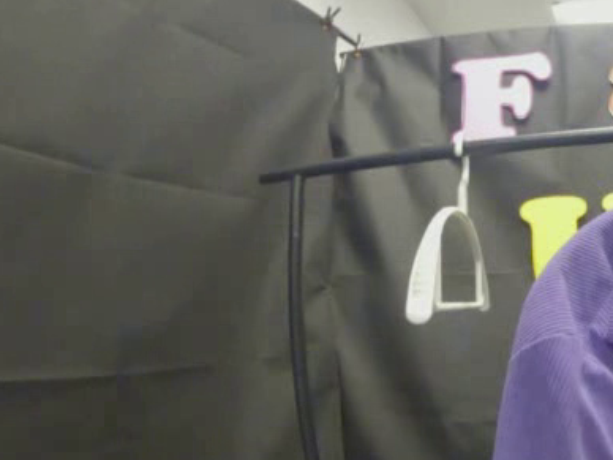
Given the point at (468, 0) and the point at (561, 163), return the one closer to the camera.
point at (561, 163)
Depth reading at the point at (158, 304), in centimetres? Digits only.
90.9
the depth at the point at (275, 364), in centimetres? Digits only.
108.4
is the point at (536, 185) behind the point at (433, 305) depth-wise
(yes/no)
yes
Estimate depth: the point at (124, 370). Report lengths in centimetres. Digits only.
82.6
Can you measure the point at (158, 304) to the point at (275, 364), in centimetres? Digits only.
32.0
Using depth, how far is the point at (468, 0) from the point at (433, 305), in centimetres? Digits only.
270.5
